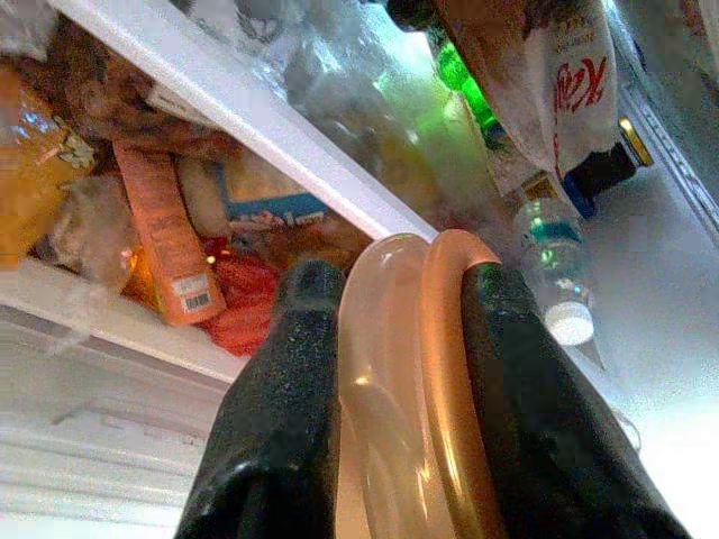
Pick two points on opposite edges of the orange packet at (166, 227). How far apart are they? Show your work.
True size ≈ 3.5 cm
Endpoints: (140, 238), (187, 220)
Size in the image = √((187 − 140)² + (238 − 220)²) = 50 px
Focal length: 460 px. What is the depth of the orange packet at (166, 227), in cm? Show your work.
Distance from the camera = focal length × true size ÷ size in the image = 460 × 3.5 ÷ 50 = 32.2 cm
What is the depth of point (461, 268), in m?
0.098
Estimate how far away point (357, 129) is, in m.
0.371
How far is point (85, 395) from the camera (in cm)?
44.1
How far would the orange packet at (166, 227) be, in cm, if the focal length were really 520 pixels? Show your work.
Distance from the camera = focal length × true size ÷ size in the image = 520 × 3.5 ÷ 50 = 36.4 cm
